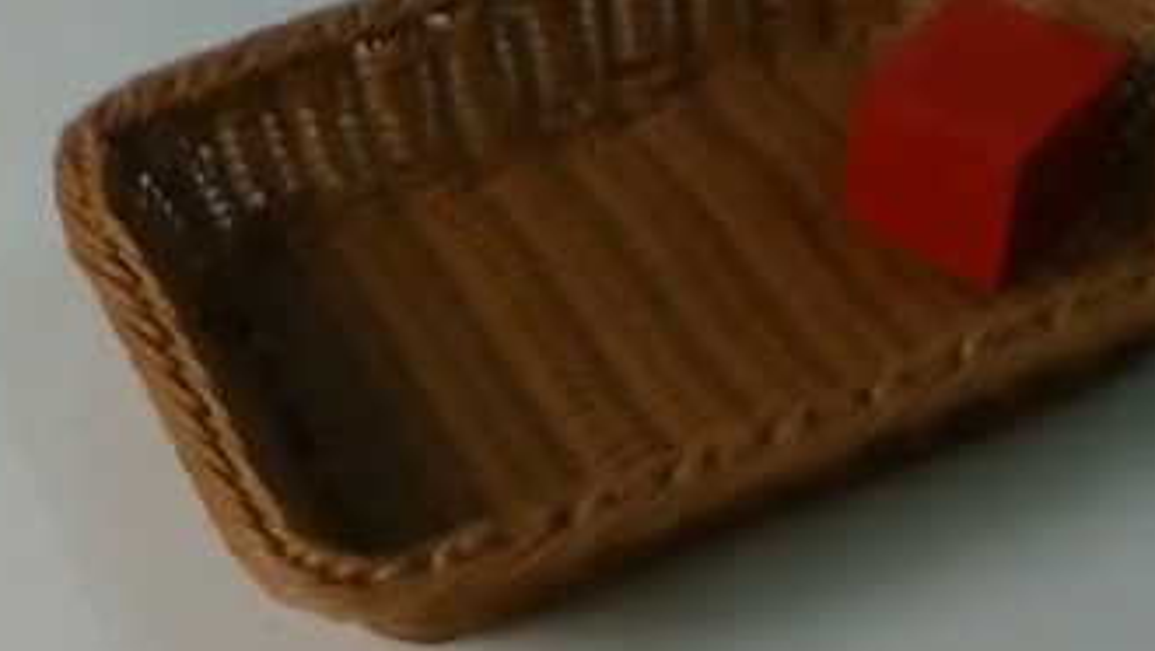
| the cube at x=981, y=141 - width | 6.9 centimeters |
